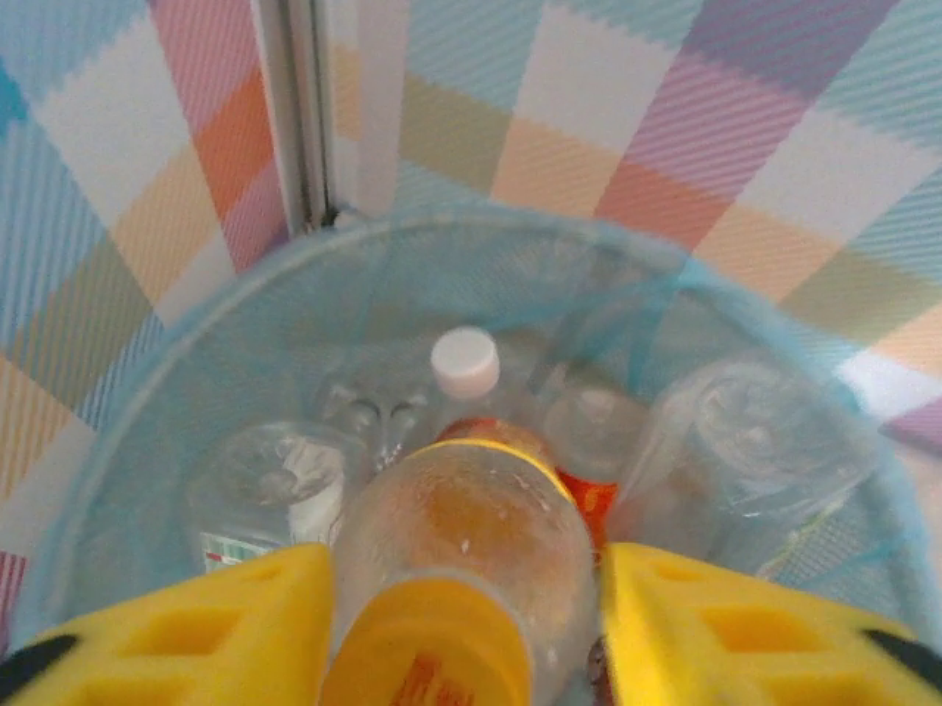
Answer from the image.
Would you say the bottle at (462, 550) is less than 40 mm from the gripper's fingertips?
yes

